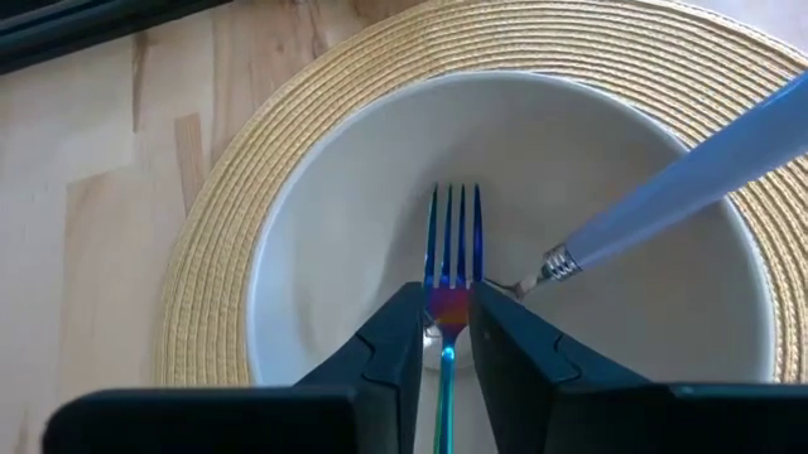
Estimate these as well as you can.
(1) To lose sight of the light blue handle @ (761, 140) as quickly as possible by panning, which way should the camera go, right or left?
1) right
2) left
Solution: 2)
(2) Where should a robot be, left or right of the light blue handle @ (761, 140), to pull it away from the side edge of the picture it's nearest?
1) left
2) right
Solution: 1)
